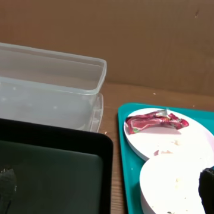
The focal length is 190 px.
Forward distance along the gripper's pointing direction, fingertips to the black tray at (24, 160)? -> Approx. 161 millimetres.
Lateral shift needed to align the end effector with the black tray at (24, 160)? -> Left by 130 millimetres.
